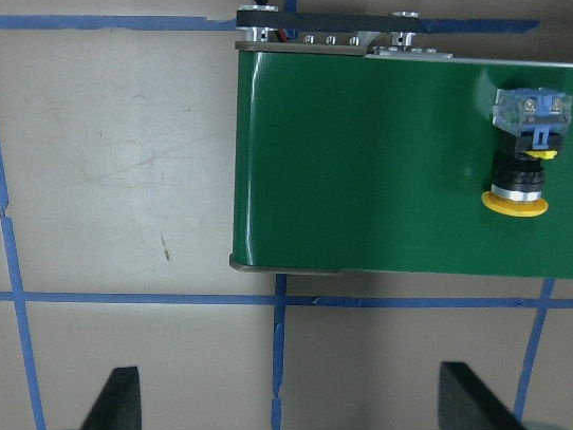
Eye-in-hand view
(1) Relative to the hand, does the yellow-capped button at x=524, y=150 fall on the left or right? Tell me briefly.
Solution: Measured against the claw, the yellow-capped button at x=524, y=150 lies right.
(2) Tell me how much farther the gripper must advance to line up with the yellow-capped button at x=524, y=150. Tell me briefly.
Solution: The axial distance from the jaws to the yellow-capped button at x=524, y=150 is 15.3 cm.
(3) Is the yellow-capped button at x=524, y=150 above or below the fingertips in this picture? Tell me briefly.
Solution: The yellow-capped button at x=524, y=150 appears above the fingertips in the picture.
